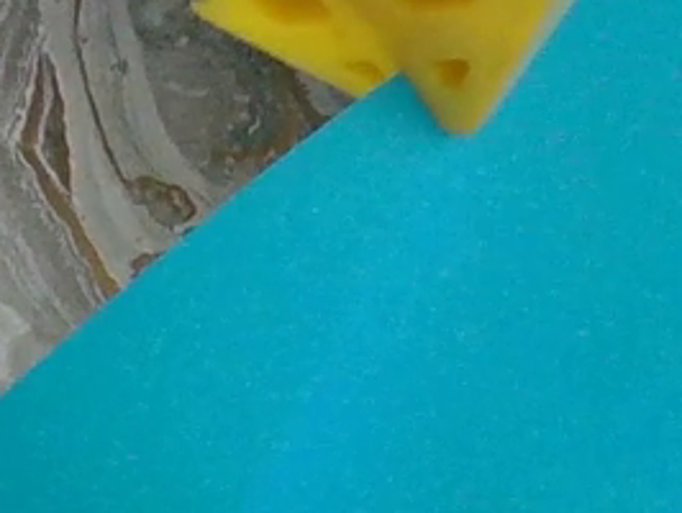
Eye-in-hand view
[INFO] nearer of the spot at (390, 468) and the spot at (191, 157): The spot at (390, 468).
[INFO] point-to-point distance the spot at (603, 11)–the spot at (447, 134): 32 mm.
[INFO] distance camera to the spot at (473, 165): 120 mm.
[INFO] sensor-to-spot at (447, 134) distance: 119 mm.
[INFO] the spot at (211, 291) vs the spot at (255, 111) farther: The spot at (255, 111).
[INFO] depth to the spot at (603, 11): 135 mm.
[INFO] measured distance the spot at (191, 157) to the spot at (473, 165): 48 mm.
